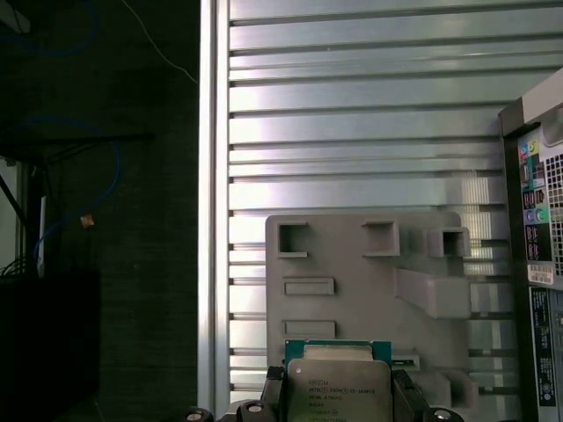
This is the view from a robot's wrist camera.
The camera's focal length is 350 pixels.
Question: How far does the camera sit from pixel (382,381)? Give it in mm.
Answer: I'd say 147 millimetres.

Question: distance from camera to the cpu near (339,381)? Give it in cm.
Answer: The camera is 14.9 centimetres from the cpu near (339,381).

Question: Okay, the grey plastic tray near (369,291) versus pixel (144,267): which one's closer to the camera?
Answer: That's the grey plastic tray near (369,291).

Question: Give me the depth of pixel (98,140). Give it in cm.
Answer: Pixel (98,140) sits about 141.3 centimetres away.

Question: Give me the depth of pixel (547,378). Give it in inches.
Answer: Somewhere near 13.1 inches.

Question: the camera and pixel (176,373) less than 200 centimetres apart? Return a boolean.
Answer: True

